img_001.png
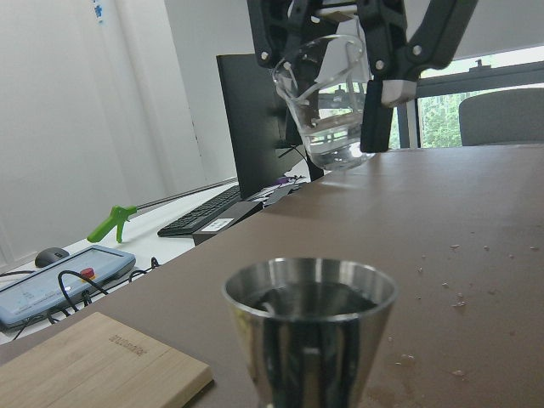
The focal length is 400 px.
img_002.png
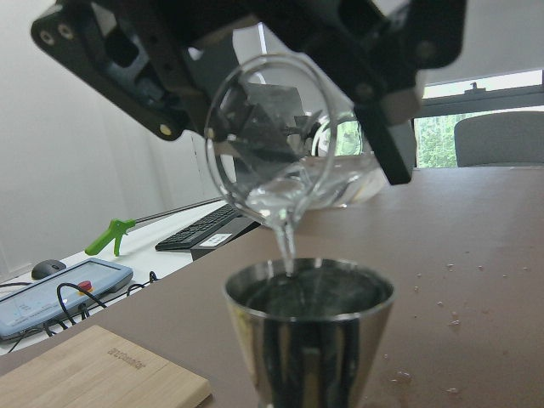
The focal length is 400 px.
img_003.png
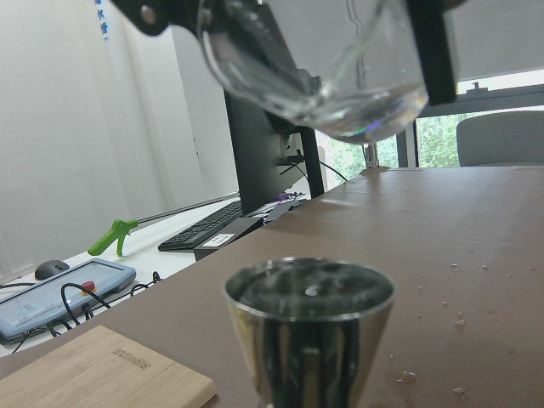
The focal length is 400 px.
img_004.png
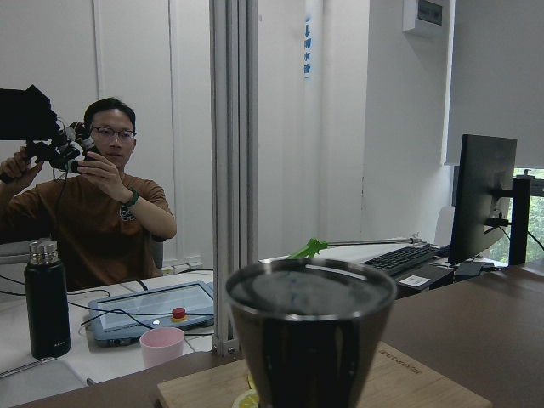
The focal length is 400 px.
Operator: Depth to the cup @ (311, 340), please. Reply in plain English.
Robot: Looks like 0.17 m.
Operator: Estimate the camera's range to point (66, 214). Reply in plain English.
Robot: 1.36 m.
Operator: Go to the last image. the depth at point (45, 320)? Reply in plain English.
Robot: Approximately 0.75 m.
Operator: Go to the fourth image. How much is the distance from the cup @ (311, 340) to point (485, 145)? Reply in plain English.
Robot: roughly 1.01 m
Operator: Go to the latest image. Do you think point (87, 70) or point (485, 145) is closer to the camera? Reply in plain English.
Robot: Point (485, 145) is the nearer one.
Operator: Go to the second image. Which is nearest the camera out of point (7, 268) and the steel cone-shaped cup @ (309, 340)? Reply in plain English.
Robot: It's the steel cone-shaped cup @ (309, 340).
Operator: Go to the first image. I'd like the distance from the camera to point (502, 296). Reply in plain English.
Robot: The depth is 0.45 m.
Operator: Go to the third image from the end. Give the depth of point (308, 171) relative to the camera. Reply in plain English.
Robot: Roughly 0.14 m from the viewpoint.
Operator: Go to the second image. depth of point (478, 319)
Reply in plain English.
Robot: Point (478, 319) sits about 0.45 m away.
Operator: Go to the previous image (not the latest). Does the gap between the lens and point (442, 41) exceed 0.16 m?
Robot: nope
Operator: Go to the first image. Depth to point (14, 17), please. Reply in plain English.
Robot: About 2.16 m from the camera.
